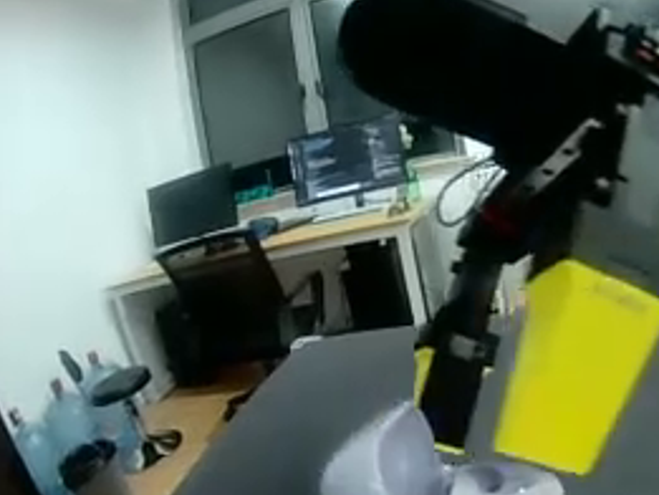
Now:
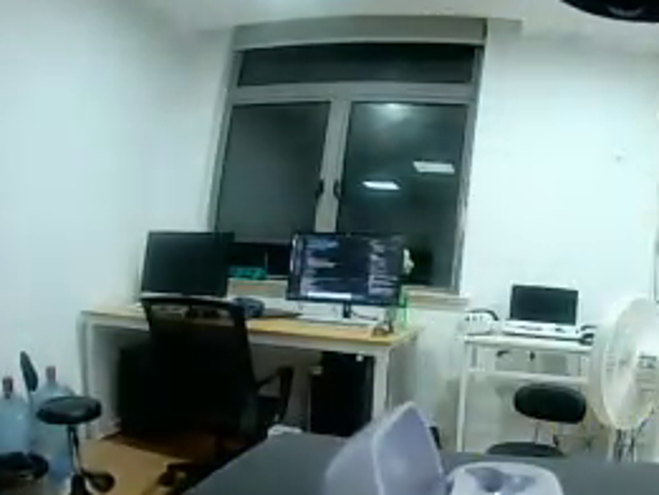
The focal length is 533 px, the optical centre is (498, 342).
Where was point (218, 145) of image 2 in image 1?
[189, 85]
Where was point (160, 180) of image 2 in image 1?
[142, 135]
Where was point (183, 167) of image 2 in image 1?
[161, 117]
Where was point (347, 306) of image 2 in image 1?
[358, 196]
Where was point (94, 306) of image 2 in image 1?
[115, 279]
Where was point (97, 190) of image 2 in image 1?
[83, 173]
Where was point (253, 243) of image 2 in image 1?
[252, 165]
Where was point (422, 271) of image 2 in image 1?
[423, 141]
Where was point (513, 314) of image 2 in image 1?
hidden
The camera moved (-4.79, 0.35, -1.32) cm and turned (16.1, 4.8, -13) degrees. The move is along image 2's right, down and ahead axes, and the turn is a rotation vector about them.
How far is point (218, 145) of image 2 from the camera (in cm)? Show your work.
In image 1: (189, 85)
Lens distortion: too large to triangulate
Depth: about 294.8 cm
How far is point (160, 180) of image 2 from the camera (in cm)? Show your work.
In image 1: (142, 135)
Lens distortion: too large to triangulate
Depth: about 258.9 cm
